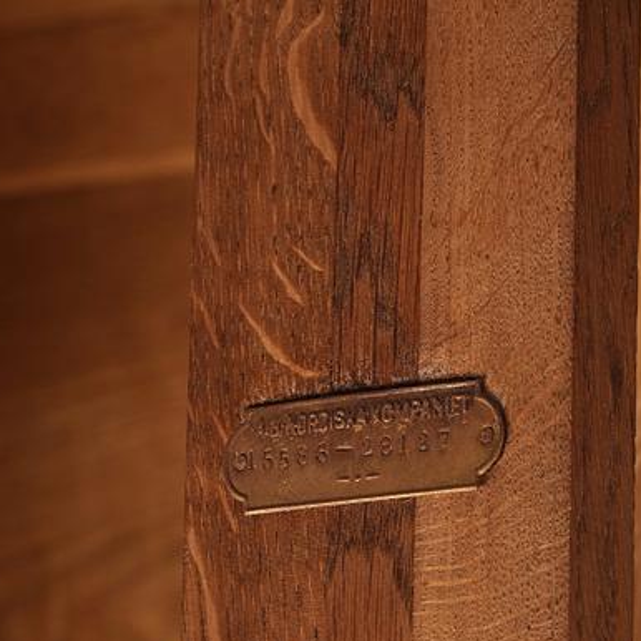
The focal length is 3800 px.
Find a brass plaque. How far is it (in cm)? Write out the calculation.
Location: (366, 444)
Edge pixels: (226, 467), (502, 424)
Apparent span = √((502 - 226)² + (467 - 424)²) = 279 px
Real span ≈ 4.4 cm
Depth = focal length × real span / apparent span = 3800 × 4.4 / 279 = 59.9 cm
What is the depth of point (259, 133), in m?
0.62
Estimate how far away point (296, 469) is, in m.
0.60
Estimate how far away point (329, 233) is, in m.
0.61
